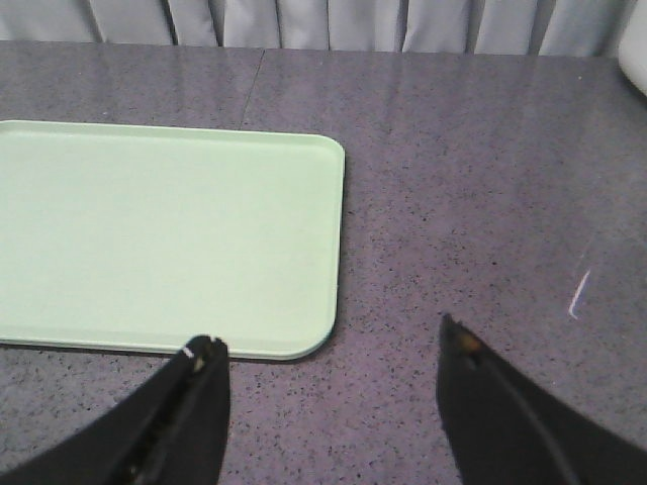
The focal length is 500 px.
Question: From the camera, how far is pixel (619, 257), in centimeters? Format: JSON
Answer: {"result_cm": 40.0}

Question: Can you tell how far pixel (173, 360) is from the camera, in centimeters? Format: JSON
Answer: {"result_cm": 9.8}

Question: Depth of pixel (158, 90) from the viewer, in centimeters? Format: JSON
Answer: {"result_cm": 60.4}

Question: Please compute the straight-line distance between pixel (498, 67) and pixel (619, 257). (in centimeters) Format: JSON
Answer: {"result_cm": 35.3}

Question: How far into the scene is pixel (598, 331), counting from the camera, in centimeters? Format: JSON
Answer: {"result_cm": 34.6}

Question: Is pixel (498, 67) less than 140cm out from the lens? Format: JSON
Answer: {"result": true}

